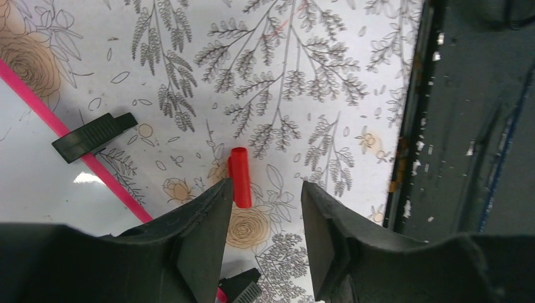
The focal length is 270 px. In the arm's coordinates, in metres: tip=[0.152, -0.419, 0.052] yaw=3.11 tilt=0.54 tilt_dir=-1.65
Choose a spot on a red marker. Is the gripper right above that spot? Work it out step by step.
Red marker: at (238, 162)
Going straight down, the gripper lands at: (263, 162)
Offset right in the picture ≈ -0.016 m
Offset up in the picture ≈ 0.002 m
Picture right, in the arm's axes = (cos(yaw), sin(yaw)) = (cos(3.11), sin(3.11)) = (-1.000, 0.032)
Picture up, in the arm's axes = (-sin(yaw), cos(yaw)) = (-0.032, -1.000)
Move = offset right × picture right + offset up × picture up = -0.016 × (-1.000, 0.032) + 0.002 × (-0.032, -1.000) = (0.016, -0.003) m
Goal = tip + move = (0.152, -0.419) + (0.016, -0.003) = (0.168, -0.422) m
Distance to move = √(0.016² + (-0.003)²) = 0.016 m
Lined up (within 0.02 m)? 0.016 < 0.02, so yes
